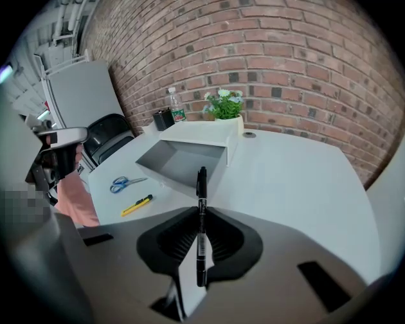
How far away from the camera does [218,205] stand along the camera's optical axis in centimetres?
18.7

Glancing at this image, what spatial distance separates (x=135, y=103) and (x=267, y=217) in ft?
3.395

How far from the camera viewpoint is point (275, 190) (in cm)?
18.3

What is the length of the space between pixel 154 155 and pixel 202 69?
0.427 metres

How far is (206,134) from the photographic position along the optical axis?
0.274m

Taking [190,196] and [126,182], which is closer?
[190,196]

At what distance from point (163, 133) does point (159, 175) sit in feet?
0.588

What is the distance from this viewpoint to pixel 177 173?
0.877 feet

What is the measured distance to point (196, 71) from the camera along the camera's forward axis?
35.4 centimetres

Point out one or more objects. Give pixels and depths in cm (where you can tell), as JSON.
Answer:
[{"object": "black pen", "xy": [201, 185], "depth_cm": 11.8}, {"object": "worktop", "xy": [299, 185]}, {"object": "open white box", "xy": [184, 155], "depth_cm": 31.8}, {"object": "yellow cutter", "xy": [137, 204], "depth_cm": 20.2}]

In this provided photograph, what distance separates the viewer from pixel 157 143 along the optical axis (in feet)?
1.017

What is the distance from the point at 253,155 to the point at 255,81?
0.303 meters

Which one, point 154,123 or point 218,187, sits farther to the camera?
point 154,123

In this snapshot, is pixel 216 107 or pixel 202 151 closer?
pixel 202 151

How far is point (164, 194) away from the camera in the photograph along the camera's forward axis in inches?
8.91

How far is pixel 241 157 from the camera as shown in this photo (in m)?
0.282

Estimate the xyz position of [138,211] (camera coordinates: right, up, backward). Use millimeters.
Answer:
(-155, -120, -198)

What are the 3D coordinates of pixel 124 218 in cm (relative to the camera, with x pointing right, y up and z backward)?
(-19.4, -14.1, -18.6)
